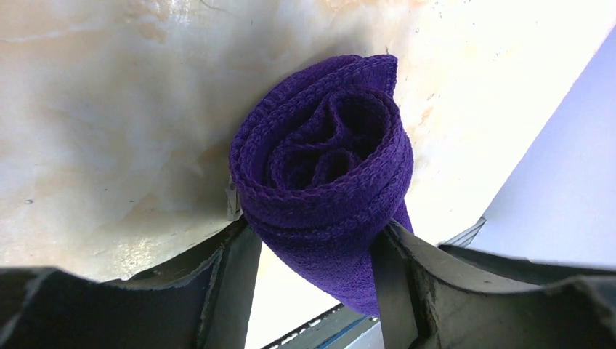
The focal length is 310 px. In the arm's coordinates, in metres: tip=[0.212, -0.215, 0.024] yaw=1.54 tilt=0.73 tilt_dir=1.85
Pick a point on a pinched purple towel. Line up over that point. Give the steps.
Pinched purple towel: pixel (322, 154)
Where the gripper would land: (313, 215)
Offset right in the picture ~ -0.002 m
Offset up in the picture ~ 0.039 m
Picture right, in the arm's axes = (cos(yaw), sin(yaw)) = (cos(1.54), sin(1.54)) = (0.031, 1.000)
Picture up, in the arm's axes = (-sin(yaw), cos(yaw)) = (-1.000, 0.031)
Move = offset right * picture right + offset up * picture up = -0.002 * (0.031, 1.000) + 0.039 * (-1.000, 0.031) = (-0.039, -0.001) m
Goal = tip + move = (0.212, -0.215) + (-0.039, -0.001) = (0.173, -0.216) m
Length of the move = sqrt((-0.039)**2 + (-0.001)**2) = 0.039 m
Lined up to begin with (within 0.02 m)? 0.039 >= 0.02, so no
